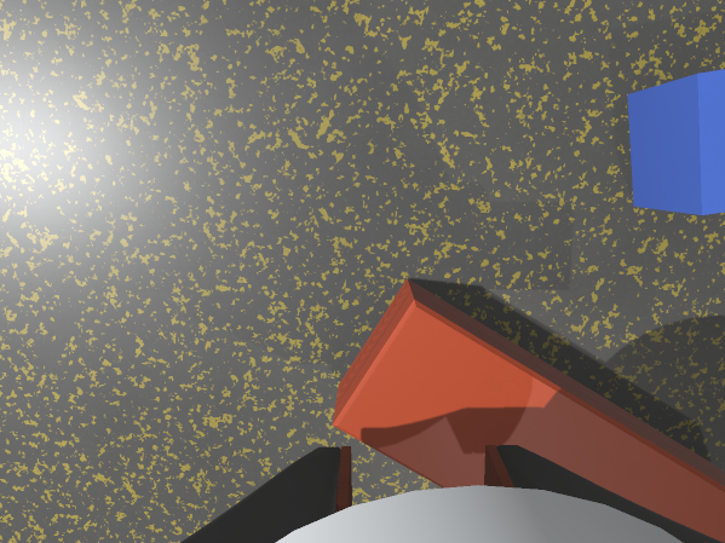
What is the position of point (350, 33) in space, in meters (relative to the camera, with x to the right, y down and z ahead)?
(-0.003, -0.059, 0.127)

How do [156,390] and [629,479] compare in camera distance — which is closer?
[629,479]

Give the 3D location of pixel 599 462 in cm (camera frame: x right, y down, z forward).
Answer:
(5.6, 4.5, 12.1)

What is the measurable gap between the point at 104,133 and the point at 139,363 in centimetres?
6.3

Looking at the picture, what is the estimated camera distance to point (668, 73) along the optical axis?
128mm

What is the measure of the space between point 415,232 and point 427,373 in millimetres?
38

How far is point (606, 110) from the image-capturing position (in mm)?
130

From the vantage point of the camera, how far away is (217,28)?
12.7 centimetres

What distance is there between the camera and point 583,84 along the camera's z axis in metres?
0.128

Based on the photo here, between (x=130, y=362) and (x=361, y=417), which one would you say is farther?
(x=130, y=362)

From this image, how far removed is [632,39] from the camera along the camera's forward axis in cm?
12.6

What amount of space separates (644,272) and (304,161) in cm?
9.5

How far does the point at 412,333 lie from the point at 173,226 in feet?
0.230

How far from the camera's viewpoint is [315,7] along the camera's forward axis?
12.6 cm

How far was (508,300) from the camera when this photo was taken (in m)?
0.139

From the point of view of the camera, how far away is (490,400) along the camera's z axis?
4.65 inches
